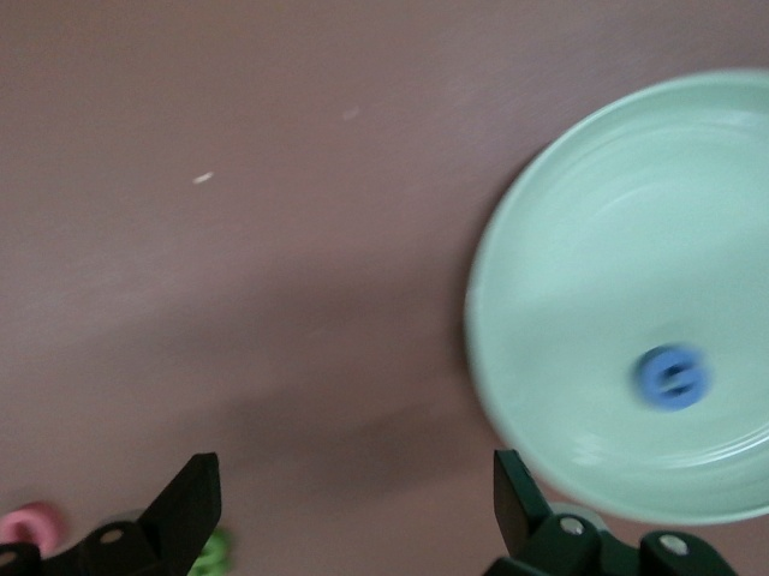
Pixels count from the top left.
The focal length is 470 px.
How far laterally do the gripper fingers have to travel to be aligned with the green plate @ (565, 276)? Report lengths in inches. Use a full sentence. Lining my fingers up with the green plate @ (565, 276) takes a sideways move of 3.8 in right.
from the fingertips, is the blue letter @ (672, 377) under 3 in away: no
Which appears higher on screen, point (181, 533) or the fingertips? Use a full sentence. The fingertips are higher in the image.
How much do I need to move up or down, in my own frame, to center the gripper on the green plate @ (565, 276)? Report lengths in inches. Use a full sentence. In the gripper frame, the green plate @ (565, 276)'s up/down displacement from the approach line is 2.3 in up.
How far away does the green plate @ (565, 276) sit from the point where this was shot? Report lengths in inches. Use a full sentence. The distance between the camera and the green plate @ (565, 276) comes out to 8.7 in.
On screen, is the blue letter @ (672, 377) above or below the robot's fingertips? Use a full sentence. The blue letter @ (672, 377) appears above the robot's fingertips in the picture.
